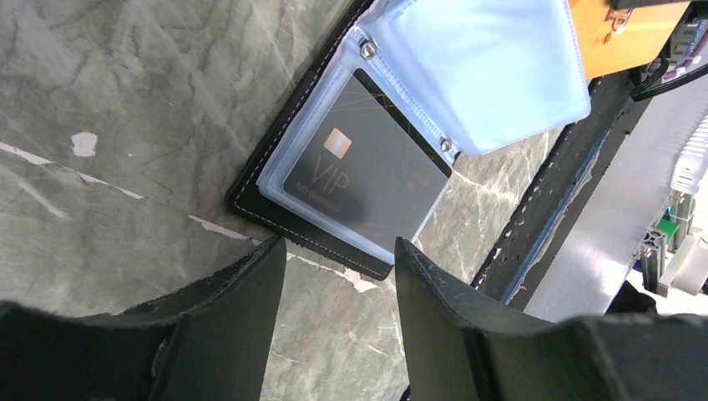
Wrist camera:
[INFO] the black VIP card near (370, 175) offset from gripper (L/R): right by 13 millimetres
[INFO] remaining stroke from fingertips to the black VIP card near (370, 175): 27 millimetres
